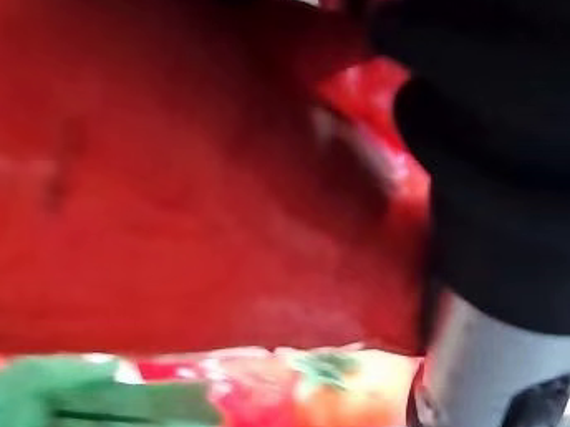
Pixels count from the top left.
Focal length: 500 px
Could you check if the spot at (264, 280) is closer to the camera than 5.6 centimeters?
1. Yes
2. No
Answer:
2.
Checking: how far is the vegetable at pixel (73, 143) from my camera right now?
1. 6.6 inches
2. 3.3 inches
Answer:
2.
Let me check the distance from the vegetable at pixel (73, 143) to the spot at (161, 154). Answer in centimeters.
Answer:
1.4 centimeters.
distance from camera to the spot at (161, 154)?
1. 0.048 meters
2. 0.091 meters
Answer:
2.
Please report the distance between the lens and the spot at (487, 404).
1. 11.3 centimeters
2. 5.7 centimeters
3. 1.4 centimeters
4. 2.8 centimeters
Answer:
1.
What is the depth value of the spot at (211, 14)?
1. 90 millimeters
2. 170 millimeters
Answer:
1.
